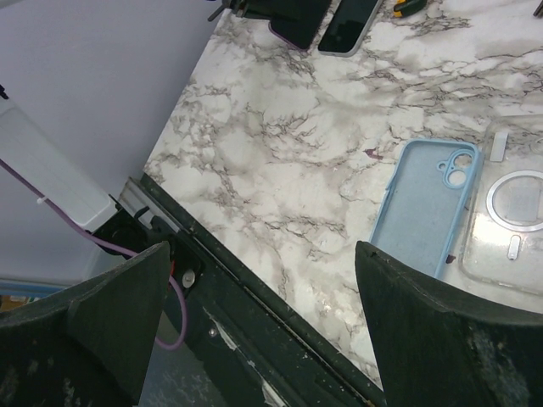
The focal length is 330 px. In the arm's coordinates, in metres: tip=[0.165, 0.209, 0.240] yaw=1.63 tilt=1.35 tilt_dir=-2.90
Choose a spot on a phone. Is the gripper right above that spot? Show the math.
Phone: pixel (353, 17)
Spot straight below the gripper: (421, 301)
Gap right in the picture: about -0.014 m
Gap up in the picture: about 0.387 m
Picture right, in the arm's axes = (cos(yaw), sin(yaw)) = (cos(1.63), sin(1.63)) = (-0.059, 0.998)
Picture up, in the arm's axes = (-sin(yaw), cos(yaw)) = (-0.998, -0.059)
Move = gap right * picture right + gap up * picture up = -0.014 * (-0.059, 0.998) + 0.387 * (-0.998, -0.059) = (-0.385, -0.037) m
Target = tip + move = (0.165, 0.209) + (-0.385, -0.037) = (-0.220, 0.172) m
Distance to move = sqrt((-0.385)^2 + (-0.037)^2) = 0.387 m
Lined up (within 0.02 m)? 0.387 >= 0.02, so no
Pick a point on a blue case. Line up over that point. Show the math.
Blue case: pixel (422, 205)
Spot straight below the gripper: (421, 301)
Gap right in the picture: about 0.020 m
Gap up in the picture: about 0.093 m
Picture right, in the arm's axes = (cos(yaw), sin(yaw)) = (cos(1.63), sin(1.63)) = (-0.059, 0.998)
Picture up, in the arm's axes = (-sin(yaw), cos(yaw)) = (-0.998, -0.059)
Move = gap right * picture right + gap up * picture up = 0.020 * (-0.059, 0.998) + 0.093 * (-0.998, -0.059) = (-0.094, 0.014) m
Target = tip + move = (0.165, 0.209) + (-0.094, 0.014) = (0.071, 0.223) m
Distance to move = sqrt((-0.094)^2 + 0.014^2) = 0.095 m
Already lined up (within 0.02 m)? 0.095 >= 0.02, so no
